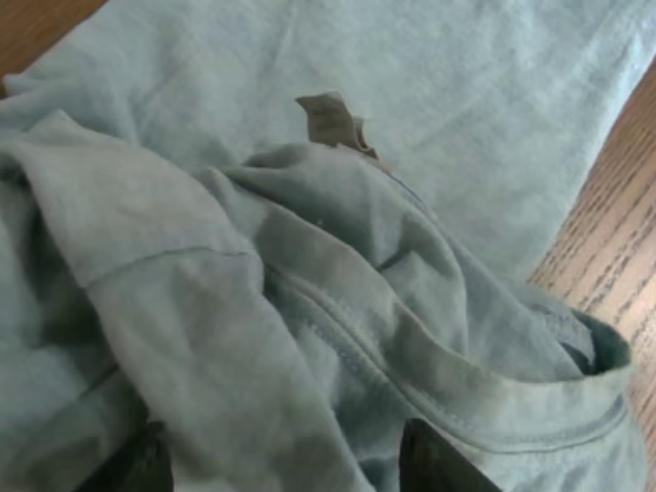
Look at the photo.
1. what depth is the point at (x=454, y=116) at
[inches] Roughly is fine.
8
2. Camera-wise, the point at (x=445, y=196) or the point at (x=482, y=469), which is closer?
point at (x=482, y=469)
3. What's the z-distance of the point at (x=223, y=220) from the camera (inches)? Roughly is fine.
4
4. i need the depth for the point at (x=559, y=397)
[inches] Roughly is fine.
5
